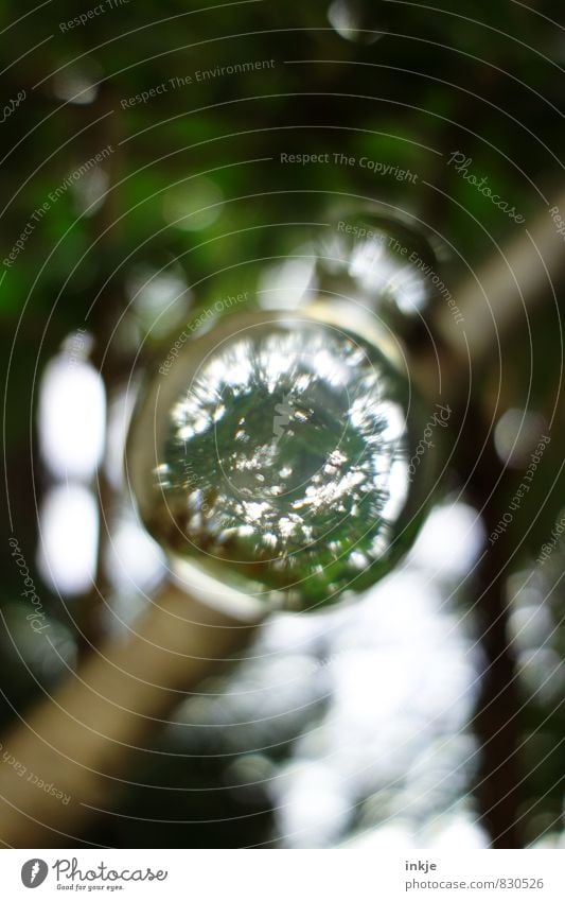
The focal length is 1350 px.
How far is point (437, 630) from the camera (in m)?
0.171
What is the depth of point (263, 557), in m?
0.157
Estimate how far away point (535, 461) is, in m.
0.170
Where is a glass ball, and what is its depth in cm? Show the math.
Location: (280, 457)
Endpoints: (271, 313), (288, 608)
Size in the image = √((288 - 271)² + (608 - 313)²) = 295 px
Physical size ≈ 3.4 cm
Distance = focal length · physical size / size in the image = 1350 · 3.4 / 295 = 15.6 cm
